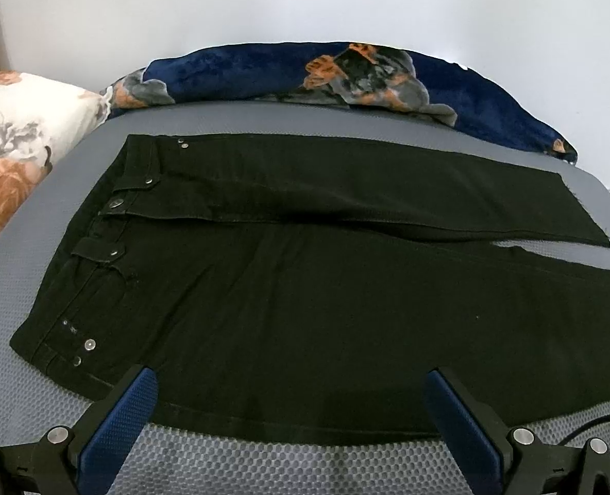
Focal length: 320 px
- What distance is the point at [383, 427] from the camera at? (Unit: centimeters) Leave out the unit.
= 19.0
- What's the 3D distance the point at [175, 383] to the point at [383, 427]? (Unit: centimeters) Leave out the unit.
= 15.1
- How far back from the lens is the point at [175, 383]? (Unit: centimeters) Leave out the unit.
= 19.9
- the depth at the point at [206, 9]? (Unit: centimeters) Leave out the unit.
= 48.2
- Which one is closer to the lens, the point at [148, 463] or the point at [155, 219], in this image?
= point at [148, 463]
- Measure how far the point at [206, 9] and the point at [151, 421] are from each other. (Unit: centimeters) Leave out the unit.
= 67.8
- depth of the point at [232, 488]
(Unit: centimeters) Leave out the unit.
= 15.6
